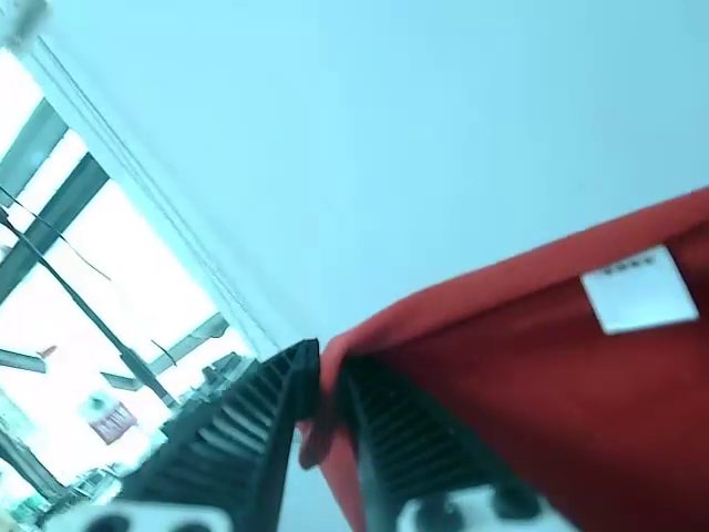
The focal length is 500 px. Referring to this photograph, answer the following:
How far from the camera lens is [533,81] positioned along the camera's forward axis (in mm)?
445

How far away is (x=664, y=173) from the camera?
17.31 inches

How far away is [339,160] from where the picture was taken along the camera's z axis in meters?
0.510

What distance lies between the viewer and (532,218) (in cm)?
47.9

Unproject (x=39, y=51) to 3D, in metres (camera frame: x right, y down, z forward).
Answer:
(-0.338, -0.232, 0.539)

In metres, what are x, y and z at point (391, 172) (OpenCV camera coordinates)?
(0.039, -0.095, 0.501)

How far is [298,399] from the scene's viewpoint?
0.377ft

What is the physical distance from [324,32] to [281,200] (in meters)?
0.170

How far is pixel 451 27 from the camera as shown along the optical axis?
0.448 metres

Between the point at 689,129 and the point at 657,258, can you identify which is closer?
the point at 657,258

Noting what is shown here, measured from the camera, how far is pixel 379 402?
104 mm

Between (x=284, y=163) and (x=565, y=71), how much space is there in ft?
0.915

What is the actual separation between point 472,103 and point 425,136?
5.1cm

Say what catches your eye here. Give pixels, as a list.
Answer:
- red shirt (532, 377)

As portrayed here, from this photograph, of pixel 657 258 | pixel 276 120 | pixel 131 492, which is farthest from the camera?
pixel 276 120

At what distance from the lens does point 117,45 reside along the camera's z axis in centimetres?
52.6

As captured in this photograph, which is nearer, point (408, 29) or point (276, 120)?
point (408, 29)

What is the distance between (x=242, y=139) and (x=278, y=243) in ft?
0.384
